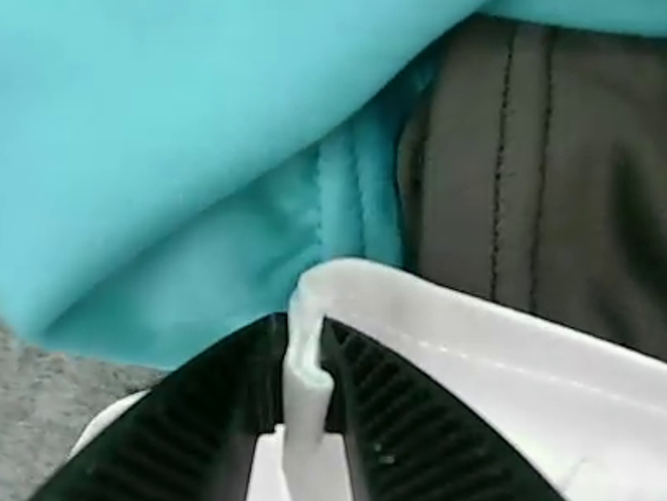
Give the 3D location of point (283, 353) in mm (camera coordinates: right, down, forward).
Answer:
(-8, 17, 121)

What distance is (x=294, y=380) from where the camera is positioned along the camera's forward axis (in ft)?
0.388

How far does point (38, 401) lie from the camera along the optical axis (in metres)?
0.178

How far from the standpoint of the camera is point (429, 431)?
0.099 metres

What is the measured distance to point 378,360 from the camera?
0.381 ft

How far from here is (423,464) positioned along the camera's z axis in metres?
0.094

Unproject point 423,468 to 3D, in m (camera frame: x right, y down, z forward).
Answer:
(0.011, 0.027, 0.094)

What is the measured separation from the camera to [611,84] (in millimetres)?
121

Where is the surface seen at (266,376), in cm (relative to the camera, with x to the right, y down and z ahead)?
(-1.0, 2.0, 11.7)

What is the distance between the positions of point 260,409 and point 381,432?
23 millimetres

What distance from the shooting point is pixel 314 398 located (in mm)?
119

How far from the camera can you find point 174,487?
91 millimetres

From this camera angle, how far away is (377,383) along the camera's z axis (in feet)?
0.364
